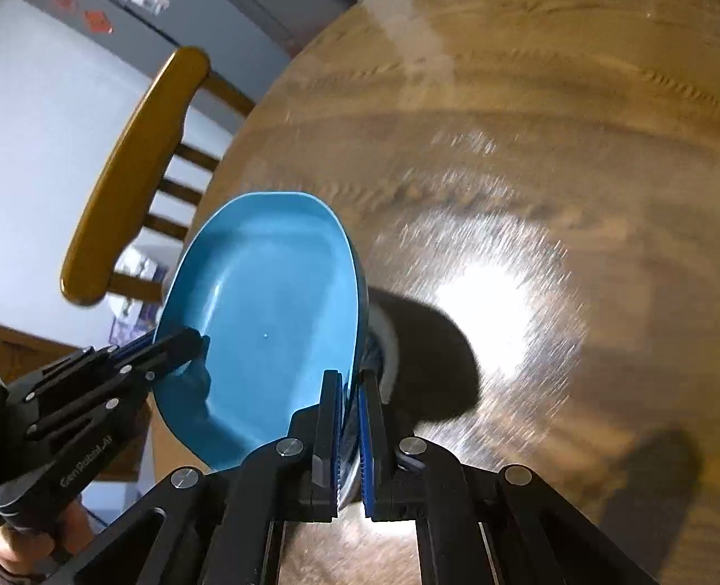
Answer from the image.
Depth comparison of the point at (388, 340) and the point at (117, 158): the farther is the point at (117, 158).
As the crow flies, the point at (281, 307) to the point at (388, 340) is 7.4 centimetres.
Of the point at (194, 534) and the point at (375, 73), the camera is closer to the point at (194, 534).
The point at (281, 307) sits 15.9 centimetres from the camera.
Between the point at (81, 259) and the point at (553, 114), the greater distance from the camera belongs to the point at (81, 259).
Between the point at (81, 259) and the point at (194, 534), the distance is 46.1 centimetres.
From the point at (117, 158) to the point at (375, 73) it is 37.6 centimetres.
